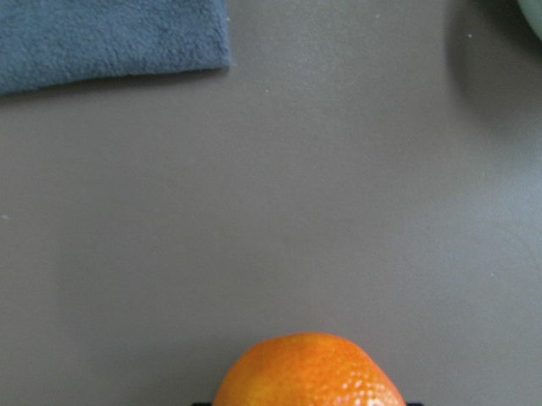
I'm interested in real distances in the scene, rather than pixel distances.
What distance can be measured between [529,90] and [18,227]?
0.812 ft

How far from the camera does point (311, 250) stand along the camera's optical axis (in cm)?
17.8

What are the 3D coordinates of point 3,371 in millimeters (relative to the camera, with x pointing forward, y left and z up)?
(166, 114, -73)

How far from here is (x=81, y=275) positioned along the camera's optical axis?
17.2cm

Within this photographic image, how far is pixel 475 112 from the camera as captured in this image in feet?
0.618

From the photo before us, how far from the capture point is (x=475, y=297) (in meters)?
0.180

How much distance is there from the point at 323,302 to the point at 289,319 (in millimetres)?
17

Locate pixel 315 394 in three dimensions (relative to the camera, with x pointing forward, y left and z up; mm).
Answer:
(118, -13, -58)

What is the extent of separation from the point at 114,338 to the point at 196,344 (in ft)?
0.117

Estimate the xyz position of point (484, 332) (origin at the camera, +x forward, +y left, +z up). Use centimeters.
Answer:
(17.8, -9.7, -6.0)

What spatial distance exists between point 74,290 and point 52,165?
57mm

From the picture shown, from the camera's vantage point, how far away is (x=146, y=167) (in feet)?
0.583

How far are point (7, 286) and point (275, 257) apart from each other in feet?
0.386

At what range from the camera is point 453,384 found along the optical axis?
0.576ft

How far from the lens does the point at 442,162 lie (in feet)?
0.607

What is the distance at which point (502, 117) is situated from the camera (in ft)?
0.619

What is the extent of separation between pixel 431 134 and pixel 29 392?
0.213 metres

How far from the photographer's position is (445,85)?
0.620 feet
